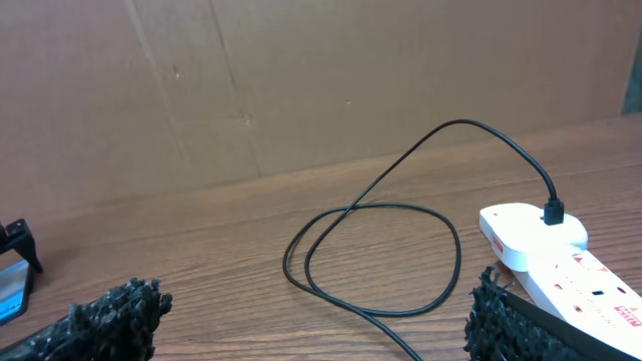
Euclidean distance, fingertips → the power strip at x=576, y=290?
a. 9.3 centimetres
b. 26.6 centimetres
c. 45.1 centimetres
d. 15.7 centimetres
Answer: b
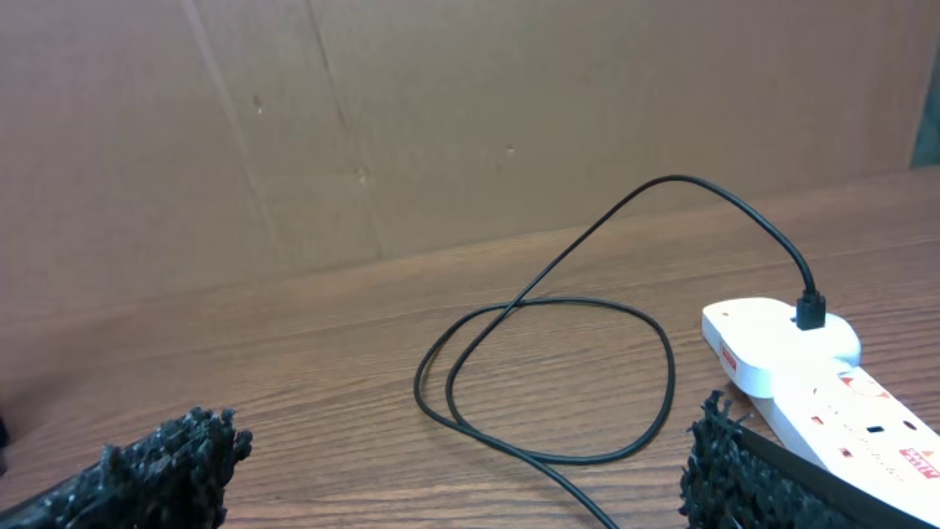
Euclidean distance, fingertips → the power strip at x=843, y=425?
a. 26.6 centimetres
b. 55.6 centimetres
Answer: a
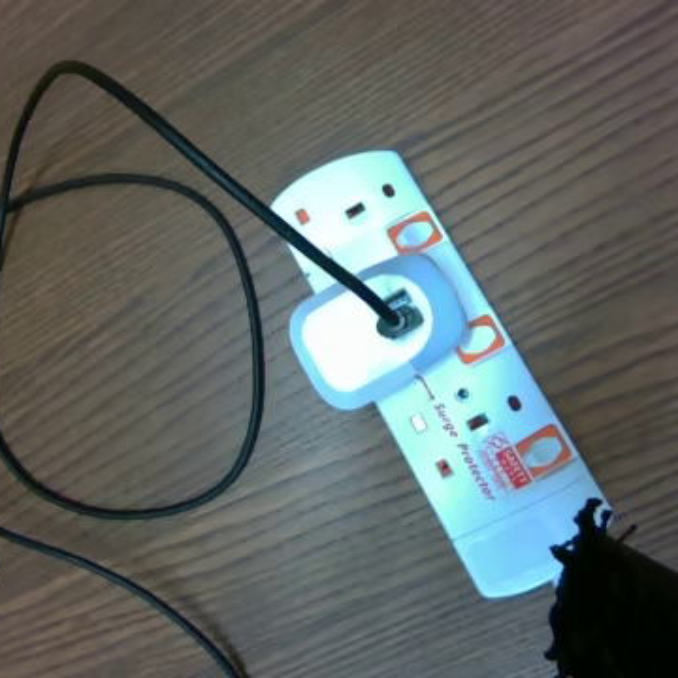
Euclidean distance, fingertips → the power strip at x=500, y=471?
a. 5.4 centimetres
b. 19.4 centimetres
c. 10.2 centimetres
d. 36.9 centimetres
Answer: b
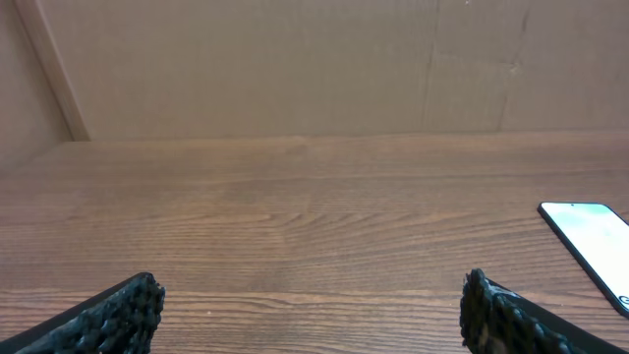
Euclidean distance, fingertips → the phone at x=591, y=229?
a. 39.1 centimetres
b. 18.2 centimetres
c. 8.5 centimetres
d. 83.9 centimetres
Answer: a
